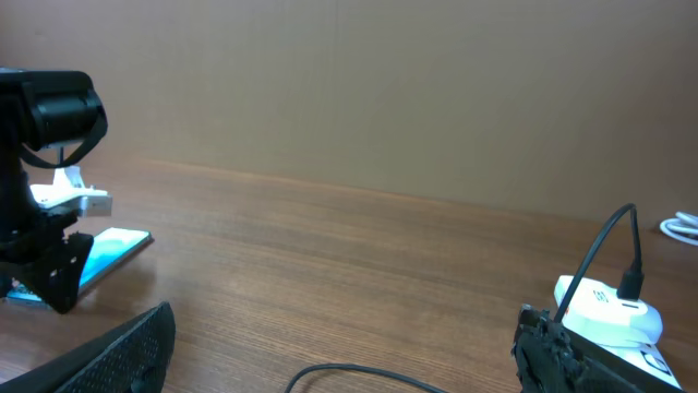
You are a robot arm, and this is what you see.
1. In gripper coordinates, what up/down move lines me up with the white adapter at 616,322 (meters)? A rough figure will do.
down: 0.14
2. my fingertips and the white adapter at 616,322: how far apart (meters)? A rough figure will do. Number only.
0.30
